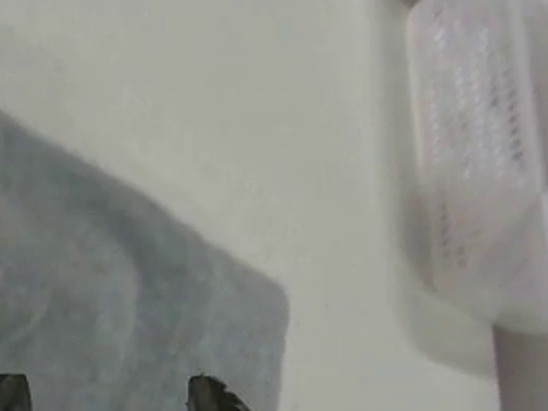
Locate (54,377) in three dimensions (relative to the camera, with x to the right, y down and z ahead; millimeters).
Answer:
(-87, 68, 303)

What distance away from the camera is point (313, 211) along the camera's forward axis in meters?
0.557

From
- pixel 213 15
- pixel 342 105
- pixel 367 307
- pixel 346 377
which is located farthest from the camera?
pixel 342 105

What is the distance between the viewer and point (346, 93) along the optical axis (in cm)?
64.2

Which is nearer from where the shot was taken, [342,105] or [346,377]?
[346,377]

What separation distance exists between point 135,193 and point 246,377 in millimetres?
110

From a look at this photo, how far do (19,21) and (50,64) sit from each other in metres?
0.023

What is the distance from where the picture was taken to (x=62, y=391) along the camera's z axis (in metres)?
0.307

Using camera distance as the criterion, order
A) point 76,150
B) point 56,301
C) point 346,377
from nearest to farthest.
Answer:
point 56,301 → point 76,150 → point 346,377

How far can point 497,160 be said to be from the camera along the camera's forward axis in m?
0.672

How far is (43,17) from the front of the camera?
37.2 cm

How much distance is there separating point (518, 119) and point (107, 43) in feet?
1.234

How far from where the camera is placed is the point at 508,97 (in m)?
0.683

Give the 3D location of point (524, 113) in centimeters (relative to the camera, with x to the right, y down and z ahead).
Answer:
(18.8, -6.8, 66.6)

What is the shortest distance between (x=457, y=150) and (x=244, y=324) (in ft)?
1.239

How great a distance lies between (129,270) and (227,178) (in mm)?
154

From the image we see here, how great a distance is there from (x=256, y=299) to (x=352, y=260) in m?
0.207

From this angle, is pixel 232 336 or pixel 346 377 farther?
pixel 346 377

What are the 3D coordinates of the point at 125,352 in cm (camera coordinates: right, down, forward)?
(-6.3, 6.2, 33.1)

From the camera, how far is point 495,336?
2.723 feet

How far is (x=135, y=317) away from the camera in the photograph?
0.334 metres

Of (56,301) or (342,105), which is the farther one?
(342,105)

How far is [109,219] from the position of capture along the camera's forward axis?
1.055 ft
